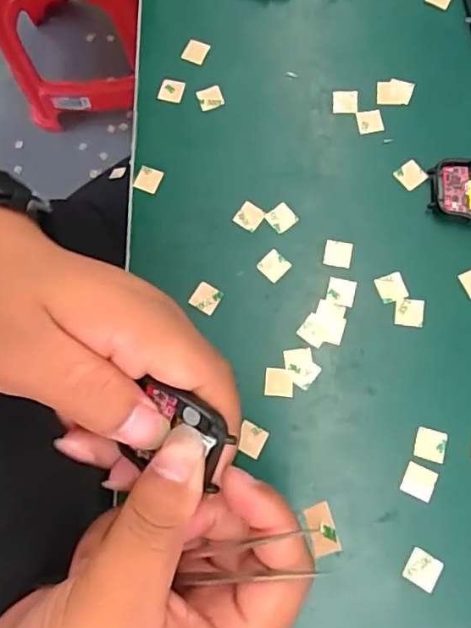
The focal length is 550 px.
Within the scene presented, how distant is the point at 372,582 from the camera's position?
284 mm

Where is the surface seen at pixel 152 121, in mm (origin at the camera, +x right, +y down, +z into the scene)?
(-53, -129, 350)

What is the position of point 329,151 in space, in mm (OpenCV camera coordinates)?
(60, -105, 334)

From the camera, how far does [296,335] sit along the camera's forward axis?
1.020 feet

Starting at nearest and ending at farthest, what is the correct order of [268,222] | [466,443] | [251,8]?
[466,443]
[268,222]
[251,8]

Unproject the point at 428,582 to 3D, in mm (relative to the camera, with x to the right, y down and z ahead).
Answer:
(96, 130, 281)

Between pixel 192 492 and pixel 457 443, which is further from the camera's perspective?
pixel 457 443

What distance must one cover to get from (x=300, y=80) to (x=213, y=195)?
0.098 m

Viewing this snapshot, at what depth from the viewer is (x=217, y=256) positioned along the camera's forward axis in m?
0.325

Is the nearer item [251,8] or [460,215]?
[460,215]

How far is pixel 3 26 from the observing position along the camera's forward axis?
0.924 meters

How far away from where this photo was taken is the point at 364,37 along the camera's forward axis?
1.138 feet

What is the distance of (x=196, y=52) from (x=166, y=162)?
8.2 cm

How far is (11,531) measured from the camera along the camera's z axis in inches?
9.91

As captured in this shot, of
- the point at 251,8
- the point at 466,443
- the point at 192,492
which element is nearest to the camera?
the point at 192,492

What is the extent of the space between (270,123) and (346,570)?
26.0 centimetres

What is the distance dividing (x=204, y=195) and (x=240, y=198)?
0.022 m

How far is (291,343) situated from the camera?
31.1cm

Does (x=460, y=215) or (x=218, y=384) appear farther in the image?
(x=460, y=215)

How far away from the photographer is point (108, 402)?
20.0 cm

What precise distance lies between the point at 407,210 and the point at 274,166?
0.086 meters

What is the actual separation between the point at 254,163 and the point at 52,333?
188mm

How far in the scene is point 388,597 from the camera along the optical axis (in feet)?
0.927
